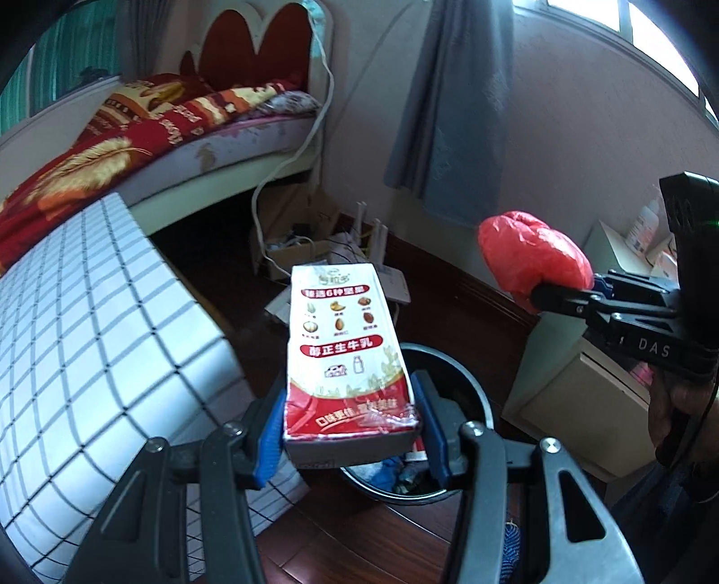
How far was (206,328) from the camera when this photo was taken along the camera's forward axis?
6.25 inches

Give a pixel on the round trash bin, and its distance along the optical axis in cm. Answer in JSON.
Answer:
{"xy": [468, 387], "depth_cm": 37.9}

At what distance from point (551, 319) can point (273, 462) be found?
0.80 metres

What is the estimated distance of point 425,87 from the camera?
46.1 cm

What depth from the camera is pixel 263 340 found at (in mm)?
691

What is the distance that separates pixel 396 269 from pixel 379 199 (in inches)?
10.18

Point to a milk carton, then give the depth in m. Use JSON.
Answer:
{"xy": [346, 355], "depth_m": 0.116}

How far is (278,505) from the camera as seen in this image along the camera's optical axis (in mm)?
301

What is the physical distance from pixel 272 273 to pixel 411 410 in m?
0.77

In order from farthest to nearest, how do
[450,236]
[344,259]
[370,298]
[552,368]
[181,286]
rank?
[344,259]
[450,236]
[552,368]
[181,286]
[370,298]

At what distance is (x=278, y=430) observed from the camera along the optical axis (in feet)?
0.29

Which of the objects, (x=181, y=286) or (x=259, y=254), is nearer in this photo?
(x=181, y=286)

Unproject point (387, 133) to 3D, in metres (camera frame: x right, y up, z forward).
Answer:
(0.112, 0.543, 0.737)

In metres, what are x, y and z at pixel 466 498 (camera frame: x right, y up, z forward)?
(0.029, -0.048, 0.052)

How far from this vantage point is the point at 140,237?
233mm

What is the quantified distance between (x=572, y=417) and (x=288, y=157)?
1.08 meters

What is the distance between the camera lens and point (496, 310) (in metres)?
0.81

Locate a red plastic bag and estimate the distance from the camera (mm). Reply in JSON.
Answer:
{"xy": [530, 261], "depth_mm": 137}

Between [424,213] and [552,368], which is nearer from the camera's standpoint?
[552,368]

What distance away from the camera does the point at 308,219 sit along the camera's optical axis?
99.5cm
